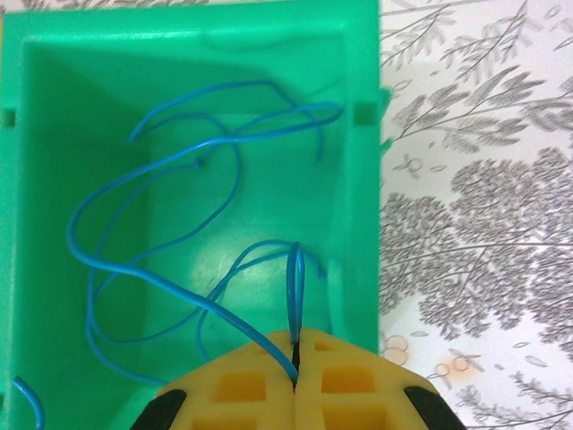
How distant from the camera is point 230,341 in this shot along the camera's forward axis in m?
0.176

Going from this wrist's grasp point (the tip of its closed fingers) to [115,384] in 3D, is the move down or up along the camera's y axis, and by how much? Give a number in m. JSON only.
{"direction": "down", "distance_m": 0.041}

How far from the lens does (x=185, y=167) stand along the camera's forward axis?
181 mm

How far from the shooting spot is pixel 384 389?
0.063m

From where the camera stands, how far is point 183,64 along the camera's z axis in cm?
12.1

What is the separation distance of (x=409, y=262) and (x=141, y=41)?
144mm

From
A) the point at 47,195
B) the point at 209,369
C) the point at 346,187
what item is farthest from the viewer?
the point at 47,195

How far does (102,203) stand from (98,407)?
8.5 cm

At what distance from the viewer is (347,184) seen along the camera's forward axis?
9.7 cm

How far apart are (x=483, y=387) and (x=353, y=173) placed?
0.136 m

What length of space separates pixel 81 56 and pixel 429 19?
0.509 feet

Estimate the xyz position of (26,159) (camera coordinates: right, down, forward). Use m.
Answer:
(-0.084, -0.018, 0.111)

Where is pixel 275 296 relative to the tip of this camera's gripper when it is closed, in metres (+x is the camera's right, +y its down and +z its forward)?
(-0.008, 0.005, 0.081)

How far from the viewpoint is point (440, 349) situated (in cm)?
16.6

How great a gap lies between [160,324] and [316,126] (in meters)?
0.129

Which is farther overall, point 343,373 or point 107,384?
point 107,384

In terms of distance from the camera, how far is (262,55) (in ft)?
0.375

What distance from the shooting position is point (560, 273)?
160 millimetres

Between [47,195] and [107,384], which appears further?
[107,384]

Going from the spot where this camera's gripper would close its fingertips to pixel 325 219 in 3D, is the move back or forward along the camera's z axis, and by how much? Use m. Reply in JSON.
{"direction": "forward", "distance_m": 0.078}

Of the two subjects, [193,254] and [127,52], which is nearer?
[127,52]

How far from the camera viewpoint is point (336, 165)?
0.171 m

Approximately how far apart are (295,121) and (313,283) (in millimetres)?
80

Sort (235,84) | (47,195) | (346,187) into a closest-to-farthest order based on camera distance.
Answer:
(346,187), (47,195), (235,84)

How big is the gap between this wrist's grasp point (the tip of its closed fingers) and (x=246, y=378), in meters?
0.023

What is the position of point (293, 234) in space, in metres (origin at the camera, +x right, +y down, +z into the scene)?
(0.002, 0.010, 0.173)

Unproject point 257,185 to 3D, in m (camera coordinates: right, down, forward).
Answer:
(-0.016, -0.015, 0.177)
